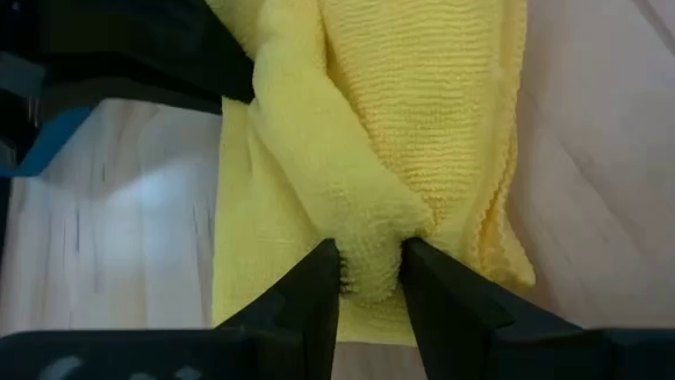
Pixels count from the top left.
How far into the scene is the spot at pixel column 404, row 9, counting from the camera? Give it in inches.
Depth: 4.4 inches.

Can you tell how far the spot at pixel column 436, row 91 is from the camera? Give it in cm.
10.9 centimetres or so.

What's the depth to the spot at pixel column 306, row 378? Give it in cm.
Close to 5.6 centimetres.

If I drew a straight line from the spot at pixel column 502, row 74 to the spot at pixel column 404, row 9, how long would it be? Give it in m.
Just about 0.035 metres.

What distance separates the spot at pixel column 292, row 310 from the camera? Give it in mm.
64 millimetres or so.

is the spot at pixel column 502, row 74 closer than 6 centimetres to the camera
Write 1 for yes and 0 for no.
0

